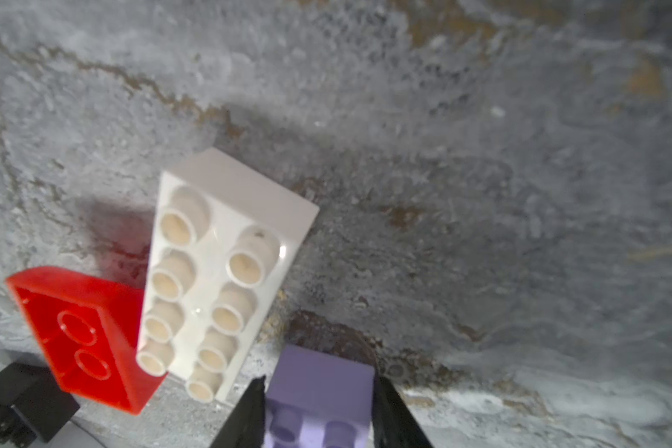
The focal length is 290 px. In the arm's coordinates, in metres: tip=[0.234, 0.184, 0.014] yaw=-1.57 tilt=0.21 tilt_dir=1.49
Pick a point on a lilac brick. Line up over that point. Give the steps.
Lilac brick: pixel (321, 387)
Going straight down, the gripper lands at: (323, 395)
Error right in the picture ≈ 0.000 m
Error up in the picture ≈ 0.009 m
Picture right, in the arm's axes = (cos(yaw), sin(yaw)) = (cos(-1.57), sin(-1.57)) = (0.001, -1.000)
Picture up, in the arm's axes = (-sin(yaw), cos(yaw)) = (1.000, 0.001)
Move = error right × picture right + error up × picture up = 0.000 × (0.001, -1.000) + 0.009 × (1.000, 0.001) = (0.009, 0.000) m
New position = tip + move = (0.234, 0.184) + (0.009, 0.000) = (0.243, 0.184) m
Distance to move = √(0.009² + 0.000²) = 0.009 m
Lined up before moving (within 0.02 m)? 0.009 < 0.02, so yes
